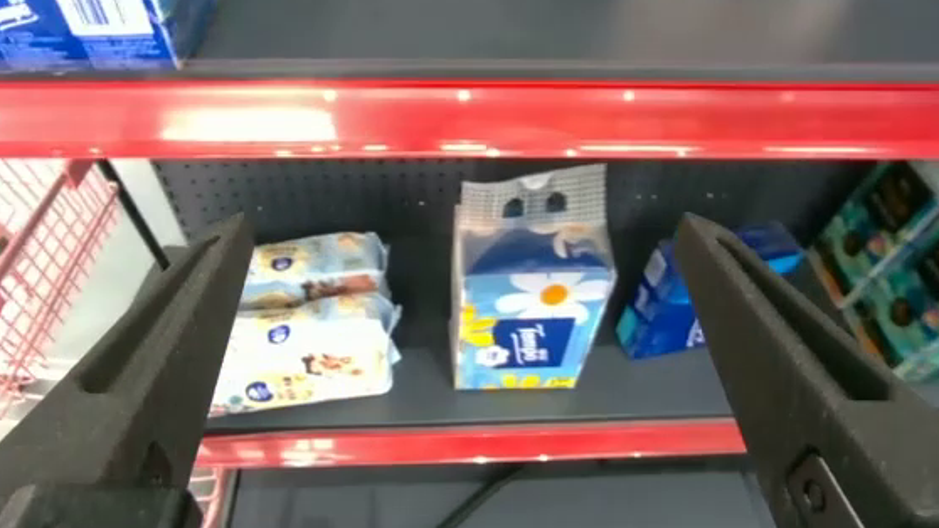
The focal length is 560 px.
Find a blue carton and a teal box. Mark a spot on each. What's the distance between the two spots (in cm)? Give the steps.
Blue carton: pixel (5, 9), depth ≈ 25.7 cm
Teal box: pixel (907, 192), depth ≈ 60.9 cm
Offset in the image plane ≈ 72.6 cm
Depth offset = 60.9 - 25.7 = 35.2 cm
Distance = sqrt(offset in the image plane^2 + depth offset^2) = sqrt(72.6^2 + 35.2^2) = 80.7 cm
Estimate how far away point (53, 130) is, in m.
0.291
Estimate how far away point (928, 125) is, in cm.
29.7
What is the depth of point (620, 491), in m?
0.924
